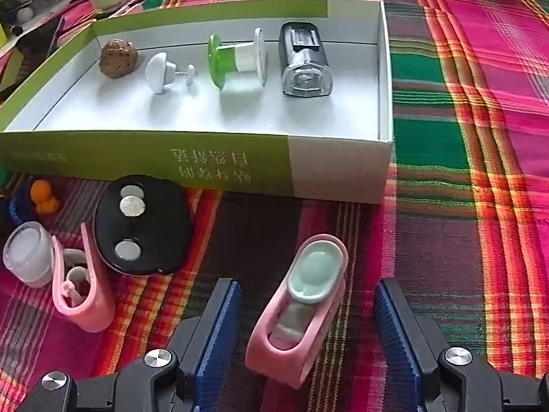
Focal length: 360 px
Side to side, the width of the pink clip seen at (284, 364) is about 20 mm.
